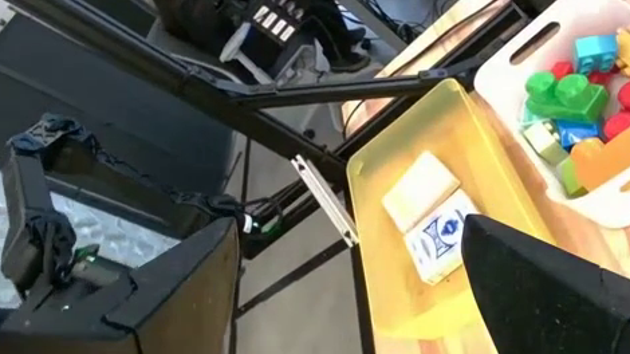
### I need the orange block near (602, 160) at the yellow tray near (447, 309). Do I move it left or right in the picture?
Left

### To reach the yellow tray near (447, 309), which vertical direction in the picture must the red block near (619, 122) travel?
Down

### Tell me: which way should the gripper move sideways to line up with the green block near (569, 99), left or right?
Right

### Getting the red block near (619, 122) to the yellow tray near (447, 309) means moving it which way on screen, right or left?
Left

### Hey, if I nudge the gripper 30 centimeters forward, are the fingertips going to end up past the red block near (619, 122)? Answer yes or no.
Yes

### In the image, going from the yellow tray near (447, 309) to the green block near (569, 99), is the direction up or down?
Up

